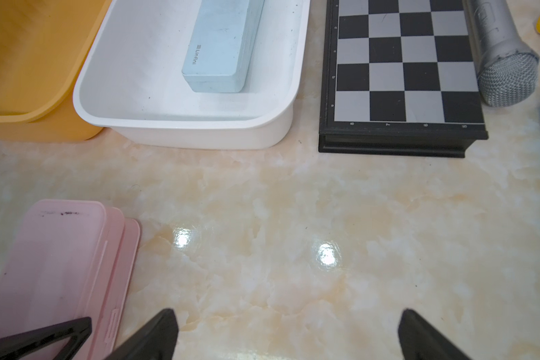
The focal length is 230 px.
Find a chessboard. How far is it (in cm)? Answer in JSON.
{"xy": [401, 102], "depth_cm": 23.9}
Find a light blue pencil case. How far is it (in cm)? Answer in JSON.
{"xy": [217, 60], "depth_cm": 25.8}
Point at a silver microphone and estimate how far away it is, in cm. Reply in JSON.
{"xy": [507, 70], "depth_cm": 23.0}
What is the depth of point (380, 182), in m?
0.255
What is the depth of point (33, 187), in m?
0.308
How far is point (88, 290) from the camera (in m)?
0.203
